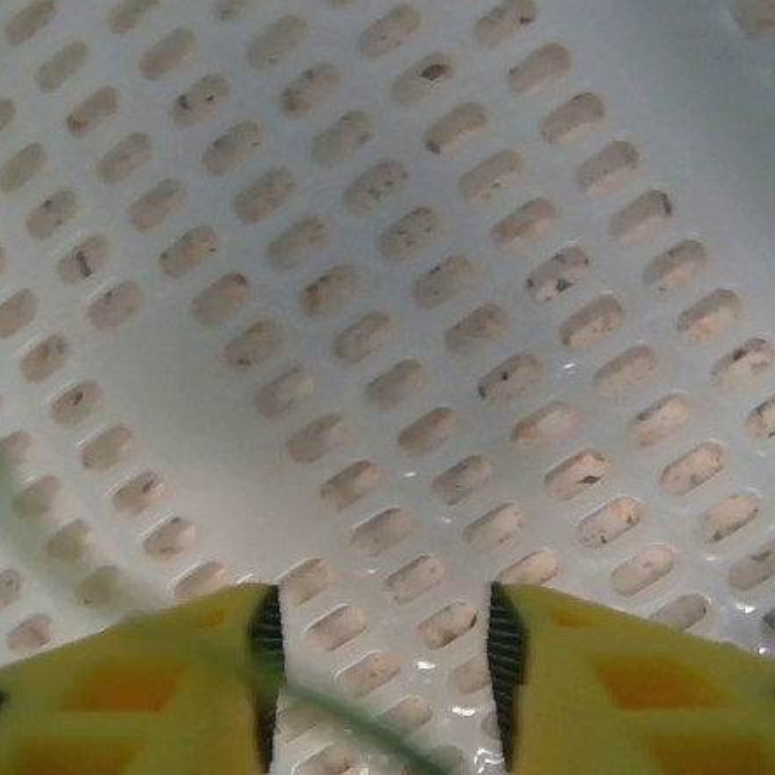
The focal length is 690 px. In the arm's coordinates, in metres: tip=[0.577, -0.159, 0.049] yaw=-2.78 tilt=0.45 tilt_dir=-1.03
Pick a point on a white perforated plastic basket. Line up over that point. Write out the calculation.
White perforated plastic basket: at (425, 267)
Spot straight below the gripper: (394, 568)
Offset right in the picture ~ 0.005 m
Offset up in the picture ~ 0.050 m
Picture right, in the arm's axes = (cos(yaw), sin(yaw)) = (cos(-2.78), sin(-2.78)) = (-0.935, -0.354)
Picture up, in the arm's axes = (-sin(yaw), cos(yaw)) = (0.354, -0.935)
Move = offset right * picture right + offset up * picture up = 0.005 * (-0.935, -0.354) + 0.050 * (0.354, -0.935) = (0.013, -0.049) m
Target = tip + move = (0.577, -0.159) + (0.013, -0.049) = (0.590, -0.208) m
Distance to move = sqrt(0.013**2 + (-0.049)**2) = 0.051 m
Already lined up (within 0.02 m)? 0.051 >= 0.02, so no
